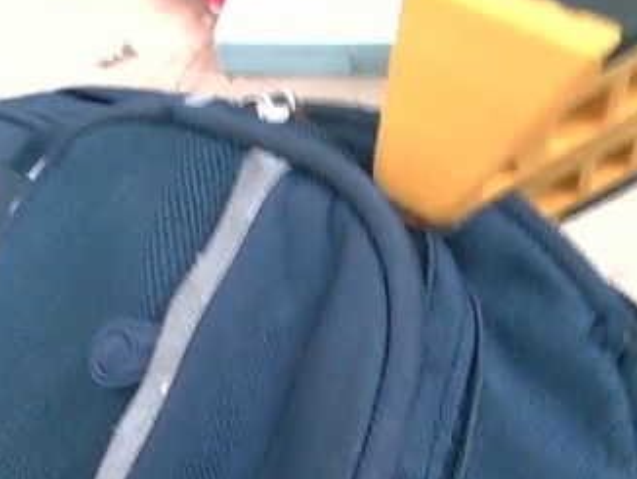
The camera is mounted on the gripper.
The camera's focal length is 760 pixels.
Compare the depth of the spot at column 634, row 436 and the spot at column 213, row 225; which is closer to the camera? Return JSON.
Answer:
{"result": "spot at column 634, row 436"}
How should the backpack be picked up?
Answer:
Grip a fold of its fabric firmly and lift slowly, since it is soft and may sag.
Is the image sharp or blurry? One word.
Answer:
Blurry
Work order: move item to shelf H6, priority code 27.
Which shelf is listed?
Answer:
The work order lists shelf H6.
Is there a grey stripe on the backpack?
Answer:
Yes, a grey stripe runs down its front.
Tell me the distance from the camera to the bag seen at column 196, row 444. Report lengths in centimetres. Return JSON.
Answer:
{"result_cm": 12.7}
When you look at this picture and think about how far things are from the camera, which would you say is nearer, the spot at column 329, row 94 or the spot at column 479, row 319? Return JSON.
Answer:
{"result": "spot at column 479, row 319"}
